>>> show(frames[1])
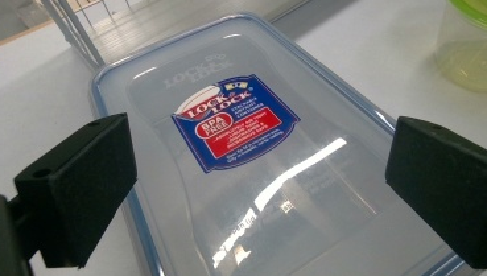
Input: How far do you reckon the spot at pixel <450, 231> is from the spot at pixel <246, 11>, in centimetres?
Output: 28.5 cm
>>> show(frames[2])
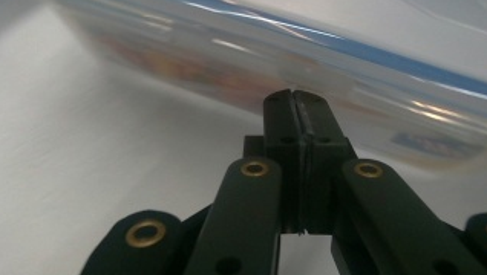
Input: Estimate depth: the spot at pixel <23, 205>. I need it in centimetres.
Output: 13.6 cm
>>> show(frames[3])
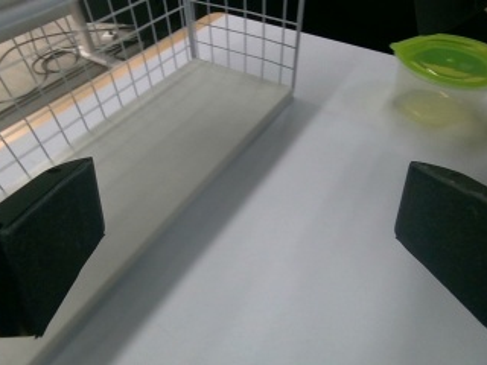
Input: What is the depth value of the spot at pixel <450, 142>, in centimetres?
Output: 35.5 cm
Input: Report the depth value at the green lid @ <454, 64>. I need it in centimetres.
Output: 35.0 cm
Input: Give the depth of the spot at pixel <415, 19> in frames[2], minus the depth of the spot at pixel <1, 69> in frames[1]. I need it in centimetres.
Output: -15.4 cm
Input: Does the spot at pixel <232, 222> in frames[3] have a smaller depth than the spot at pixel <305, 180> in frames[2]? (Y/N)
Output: N
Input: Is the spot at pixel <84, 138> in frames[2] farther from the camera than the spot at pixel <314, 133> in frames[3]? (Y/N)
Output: N
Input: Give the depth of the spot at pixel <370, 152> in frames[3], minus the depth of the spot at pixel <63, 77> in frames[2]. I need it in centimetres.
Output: 18.7 cm
